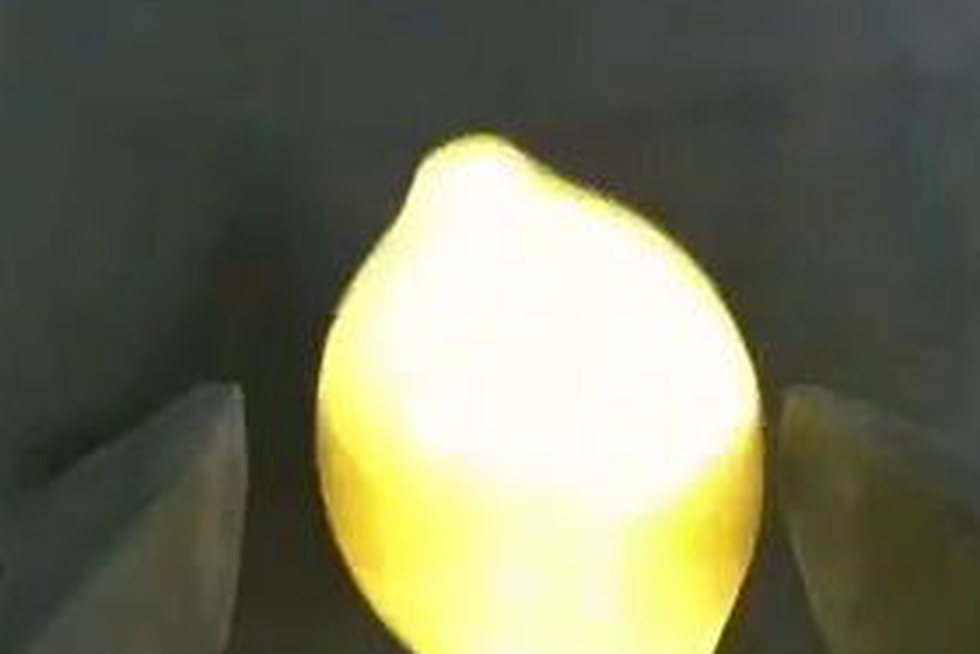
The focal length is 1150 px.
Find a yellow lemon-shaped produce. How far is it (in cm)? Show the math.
Pixel: (537, 389)
Endpoints: (325, 353), (740, 579)
Apparent span = sqrt((740 - 325)**2 + (579 - 353)**2) = 473 px
Physical span ~ 4.4 cm
Distance from the camera = focal length * physical span / apparent span = 1150 * 4.4 / 473 = 10.7 cm
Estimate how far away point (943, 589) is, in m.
0.081
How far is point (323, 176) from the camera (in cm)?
12.5
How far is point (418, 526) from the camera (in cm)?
10.5
